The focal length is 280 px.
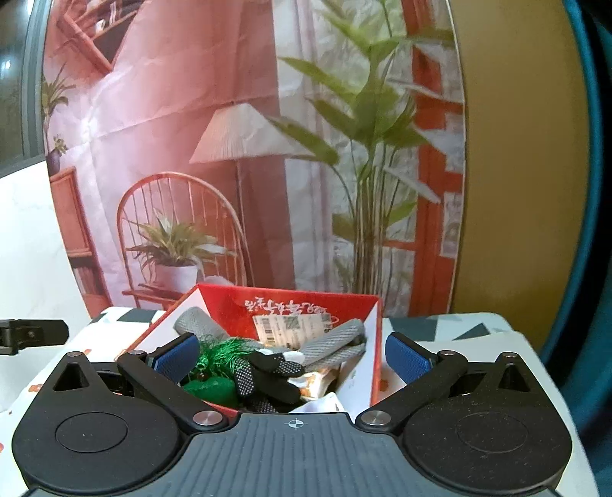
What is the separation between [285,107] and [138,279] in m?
0.657

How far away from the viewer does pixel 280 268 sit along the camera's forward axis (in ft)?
2.310

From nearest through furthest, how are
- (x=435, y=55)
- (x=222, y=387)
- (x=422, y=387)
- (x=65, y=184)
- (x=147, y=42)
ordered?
(x=422, y=387), (x=222, y=387), (x=435, y=55), (x=147, y=42), (x=65, y=184)

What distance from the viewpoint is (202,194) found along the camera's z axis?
65.4 cm

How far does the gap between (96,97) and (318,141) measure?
2.158ft

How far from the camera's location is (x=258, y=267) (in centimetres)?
71.3

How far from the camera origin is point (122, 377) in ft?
0.254

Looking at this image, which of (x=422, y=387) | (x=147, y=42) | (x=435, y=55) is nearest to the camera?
(x=422, y=387)

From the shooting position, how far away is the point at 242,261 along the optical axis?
713mm

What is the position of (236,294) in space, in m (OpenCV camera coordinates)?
(-0.091, 0.041, 0.470)

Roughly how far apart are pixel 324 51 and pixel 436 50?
238mm

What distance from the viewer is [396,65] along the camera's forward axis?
45.0 centimetres

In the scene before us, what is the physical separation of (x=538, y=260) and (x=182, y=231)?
3.032 ft

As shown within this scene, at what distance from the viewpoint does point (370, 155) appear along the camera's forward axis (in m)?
0.549

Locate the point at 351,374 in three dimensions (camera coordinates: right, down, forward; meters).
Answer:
(0.077, 0.135, 0.351)

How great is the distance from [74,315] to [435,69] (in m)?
1.539

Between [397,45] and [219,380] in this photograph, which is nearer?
[219,380]

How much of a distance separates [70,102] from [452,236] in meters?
1.156

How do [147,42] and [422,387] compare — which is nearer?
[422,387]

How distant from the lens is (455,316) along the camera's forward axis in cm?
54.7

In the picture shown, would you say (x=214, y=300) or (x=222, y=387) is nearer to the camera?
(x=222, y=387)

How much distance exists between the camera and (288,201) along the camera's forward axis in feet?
2.056

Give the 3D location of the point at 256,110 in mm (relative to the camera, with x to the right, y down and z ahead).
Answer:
(-75, -338, 547)
